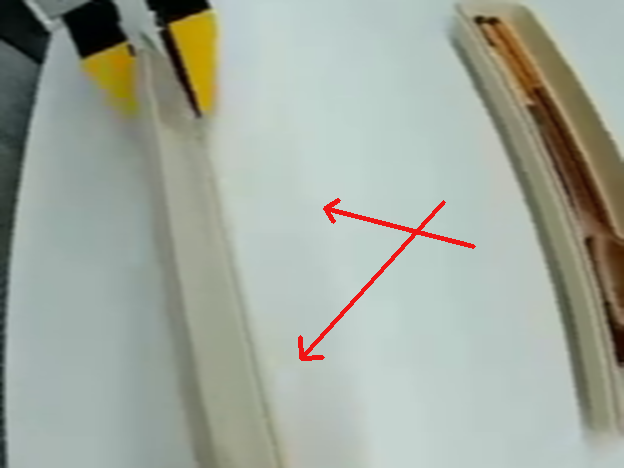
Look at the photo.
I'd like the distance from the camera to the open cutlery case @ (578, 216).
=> 175 mm
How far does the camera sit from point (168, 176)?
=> 148 mm
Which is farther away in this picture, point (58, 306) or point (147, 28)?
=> point (147, 28)
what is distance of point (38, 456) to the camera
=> 137 mm
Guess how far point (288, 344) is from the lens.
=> 161 mm
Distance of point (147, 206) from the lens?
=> 189 mm
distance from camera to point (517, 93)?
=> 192 mm
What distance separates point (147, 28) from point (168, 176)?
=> 162 mm
